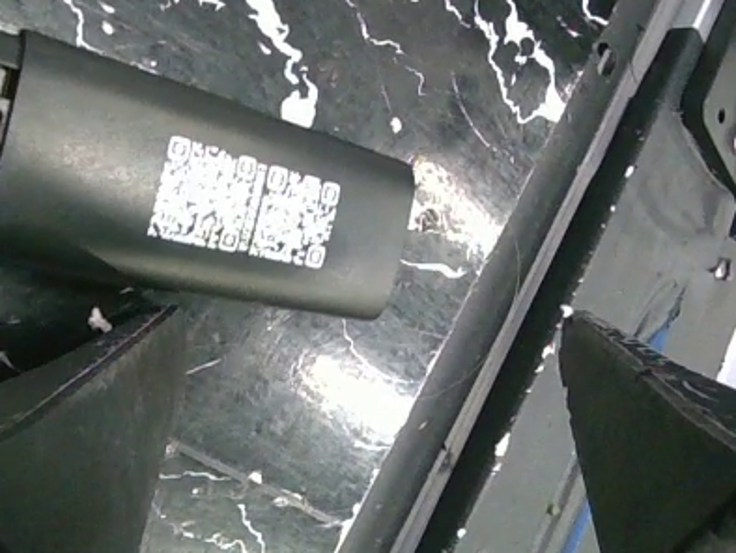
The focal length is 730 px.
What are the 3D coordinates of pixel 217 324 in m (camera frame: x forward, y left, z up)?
(0.162, 0.033, -0.010)

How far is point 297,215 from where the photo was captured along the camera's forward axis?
152 mm

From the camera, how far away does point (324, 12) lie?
165mm

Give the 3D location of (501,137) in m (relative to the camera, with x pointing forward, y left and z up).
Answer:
(0.212, -0.039, 0.041)

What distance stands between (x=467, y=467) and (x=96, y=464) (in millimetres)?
152

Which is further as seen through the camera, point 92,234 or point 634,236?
point 634,236

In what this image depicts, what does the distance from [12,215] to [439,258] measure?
0.382 feet

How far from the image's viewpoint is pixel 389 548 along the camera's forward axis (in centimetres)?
23.2

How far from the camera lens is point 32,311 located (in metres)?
0.136

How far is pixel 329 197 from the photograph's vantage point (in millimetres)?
156

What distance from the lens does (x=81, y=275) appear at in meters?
0.129

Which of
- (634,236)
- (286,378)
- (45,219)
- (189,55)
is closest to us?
(45,219)

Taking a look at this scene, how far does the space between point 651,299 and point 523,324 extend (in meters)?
0.061

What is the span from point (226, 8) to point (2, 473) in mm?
105

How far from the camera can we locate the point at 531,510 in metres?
0.249

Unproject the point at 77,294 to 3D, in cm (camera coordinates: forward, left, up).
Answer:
(14.1, 5.6, -0.3)

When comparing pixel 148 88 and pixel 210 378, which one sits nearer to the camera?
pixel 148 88

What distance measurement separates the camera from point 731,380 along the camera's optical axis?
331 millimetres

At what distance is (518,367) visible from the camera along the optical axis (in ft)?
0.800

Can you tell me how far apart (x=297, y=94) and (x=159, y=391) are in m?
0.072

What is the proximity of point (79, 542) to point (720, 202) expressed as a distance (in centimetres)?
27.7

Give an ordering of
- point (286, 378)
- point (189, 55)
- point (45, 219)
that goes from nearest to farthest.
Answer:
point (45, 219) → point (189, 55) → point (286, 378)
